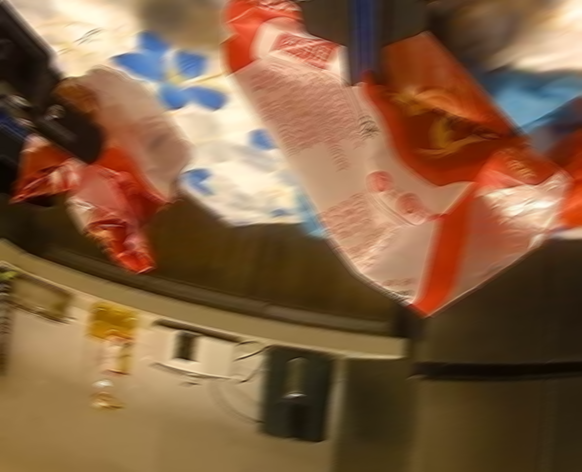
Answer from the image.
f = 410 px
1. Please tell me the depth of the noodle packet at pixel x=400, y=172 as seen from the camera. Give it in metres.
0.119 m
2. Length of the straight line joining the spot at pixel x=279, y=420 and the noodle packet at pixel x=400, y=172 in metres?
1.253 m
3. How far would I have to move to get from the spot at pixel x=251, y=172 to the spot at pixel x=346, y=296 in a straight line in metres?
0.612 m
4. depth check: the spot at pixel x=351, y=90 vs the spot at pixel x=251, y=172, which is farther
the spot at pixel x=251, y=172
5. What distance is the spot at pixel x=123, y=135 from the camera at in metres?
0.180 m
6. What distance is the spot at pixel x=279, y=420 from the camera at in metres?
1.216 m
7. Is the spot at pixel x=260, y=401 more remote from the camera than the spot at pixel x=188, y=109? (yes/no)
yes
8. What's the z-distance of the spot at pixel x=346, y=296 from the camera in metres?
1.003 m
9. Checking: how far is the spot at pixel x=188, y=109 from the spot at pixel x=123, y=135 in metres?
0.183 m
